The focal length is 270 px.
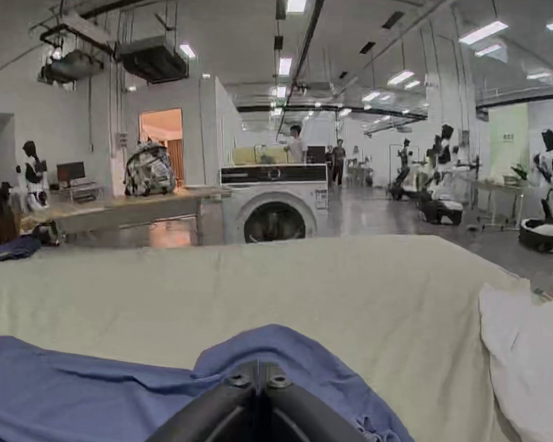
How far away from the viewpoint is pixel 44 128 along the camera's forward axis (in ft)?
12.82

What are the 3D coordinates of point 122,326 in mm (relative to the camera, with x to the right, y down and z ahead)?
(-291, 196, 428)

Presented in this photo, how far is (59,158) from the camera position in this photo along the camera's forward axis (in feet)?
14.33

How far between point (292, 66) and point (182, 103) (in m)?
3.31

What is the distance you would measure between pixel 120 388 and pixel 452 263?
2.823ft

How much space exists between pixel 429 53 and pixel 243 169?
6.89m

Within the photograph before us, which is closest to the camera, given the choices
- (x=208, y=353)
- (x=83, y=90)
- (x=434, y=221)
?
(x=208, y=353)

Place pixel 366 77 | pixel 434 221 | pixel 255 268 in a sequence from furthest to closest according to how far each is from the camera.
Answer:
pixel 366 77 → pixel 434 221 → pixel 255 268

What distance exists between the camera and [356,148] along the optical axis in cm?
759.2

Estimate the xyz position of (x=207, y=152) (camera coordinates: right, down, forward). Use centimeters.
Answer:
(-162.6, -165.4, 619.5)

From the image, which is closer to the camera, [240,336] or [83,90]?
[240,336]

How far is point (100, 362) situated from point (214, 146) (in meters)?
6.32

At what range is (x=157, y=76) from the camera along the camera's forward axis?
17.289 feet

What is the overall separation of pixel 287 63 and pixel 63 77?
5465 millimetres

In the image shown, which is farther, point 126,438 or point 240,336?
point 240,336

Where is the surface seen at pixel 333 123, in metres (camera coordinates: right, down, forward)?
(1.712, -2.911, 7.629)

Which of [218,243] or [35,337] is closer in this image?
[35,337]

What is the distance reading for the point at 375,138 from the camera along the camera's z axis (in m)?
7.39

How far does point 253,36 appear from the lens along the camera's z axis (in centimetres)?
674.7

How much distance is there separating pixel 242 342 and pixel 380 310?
288mm

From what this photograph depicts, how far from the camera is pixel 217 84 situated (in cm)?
605.9

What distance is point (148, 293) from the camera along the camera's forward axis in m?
0.57

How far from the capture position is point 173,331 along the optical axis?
0.43 m
